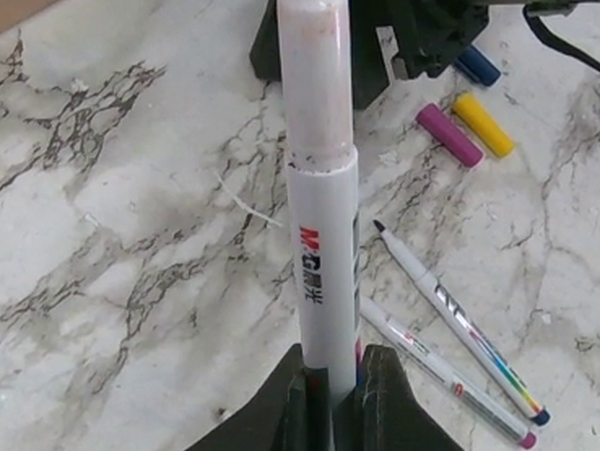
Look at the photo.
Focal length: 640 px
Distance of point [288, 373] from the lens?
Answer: Maybe 0.118 metres.
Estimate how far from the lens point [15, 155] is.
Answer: Point [15, 155] sits about 0.268 metres away.
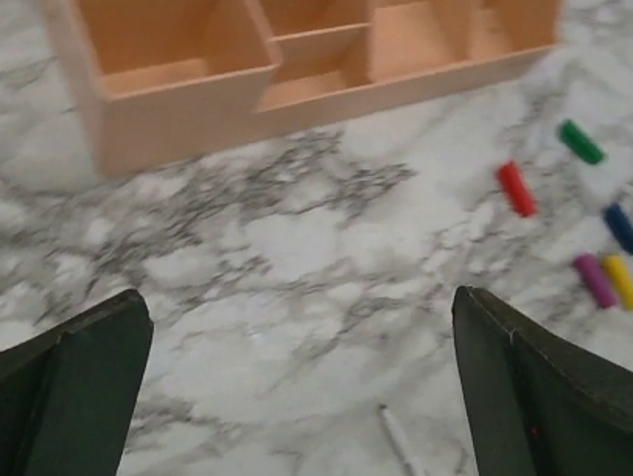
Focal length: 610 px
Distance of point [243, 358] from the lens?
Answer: Maybe 0.330 metres.
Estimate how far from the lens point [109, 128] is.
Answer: Point [109, 128] sits about 0.281 metres away.
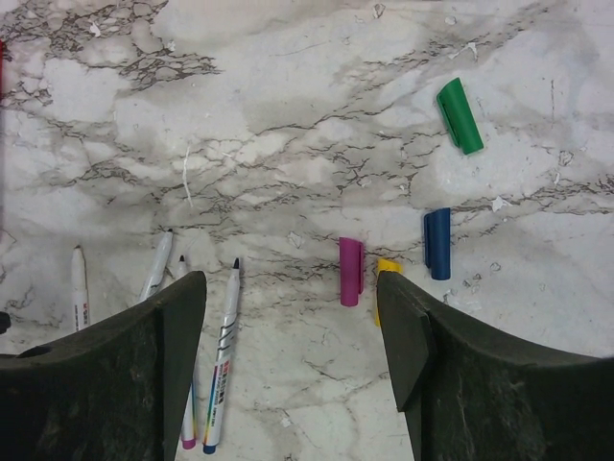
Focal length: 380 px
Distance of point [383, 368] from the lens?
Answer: Maybe 0.238 metres.
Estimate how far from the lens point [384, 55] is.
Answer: Point [384, 55] sits about 0.221 metres away.
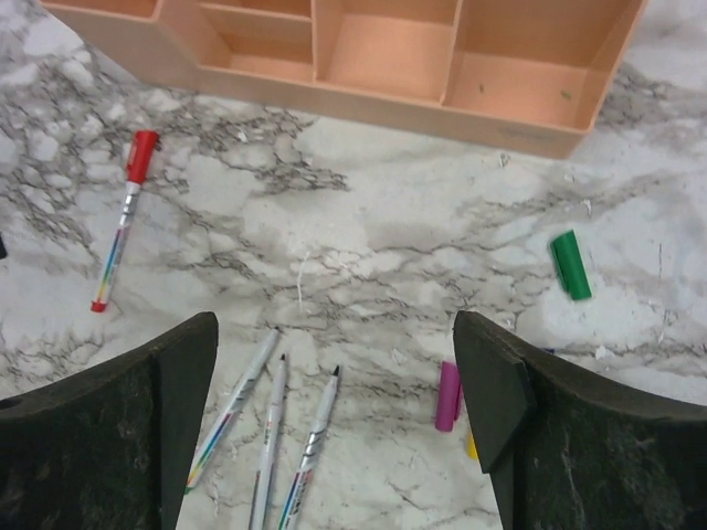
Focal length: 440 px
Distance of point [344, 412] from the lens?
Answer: Maybe 0.284 metres.
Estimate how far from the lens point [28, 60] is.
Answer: Point [28, 60] sits about 0.363 metres away.
